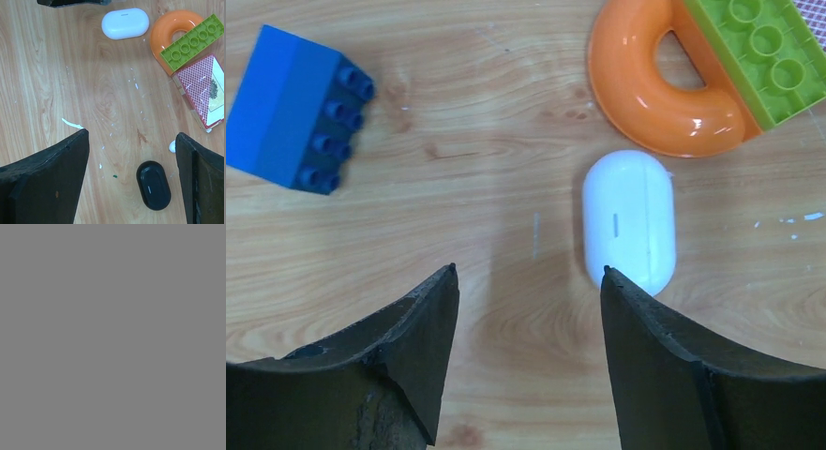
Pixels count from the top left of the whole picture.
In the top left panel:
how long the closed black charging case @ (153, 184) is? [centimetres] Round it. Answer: roughly 7 cm
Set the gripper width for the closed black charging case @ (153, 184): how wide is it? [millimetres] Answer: roughly 38 mm
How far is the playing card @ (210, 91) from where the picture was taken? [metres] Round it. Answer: roughly 0.28 m
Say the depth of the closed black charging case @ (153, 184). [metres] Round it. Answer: roughly 0.26 m
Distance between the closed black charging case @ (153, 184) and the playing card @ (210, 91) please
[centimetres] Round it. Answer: roughly 15 cm
